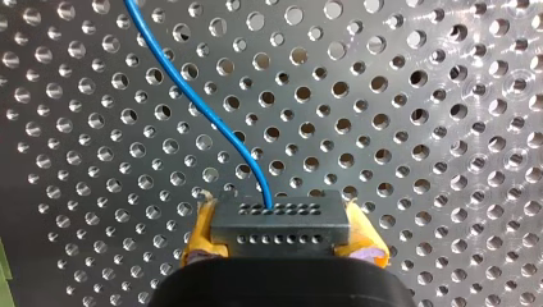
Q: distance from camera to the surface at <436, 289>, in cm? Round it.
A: 24
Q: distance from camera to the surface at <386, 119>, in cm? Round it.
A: 21
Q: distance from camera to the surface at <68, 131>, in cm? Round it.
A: 23
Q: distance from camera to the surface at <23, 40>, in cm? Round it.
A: 21
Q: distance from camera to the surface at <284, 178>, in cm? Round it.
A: 23
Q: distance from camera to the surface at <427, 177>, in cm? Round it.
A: 22
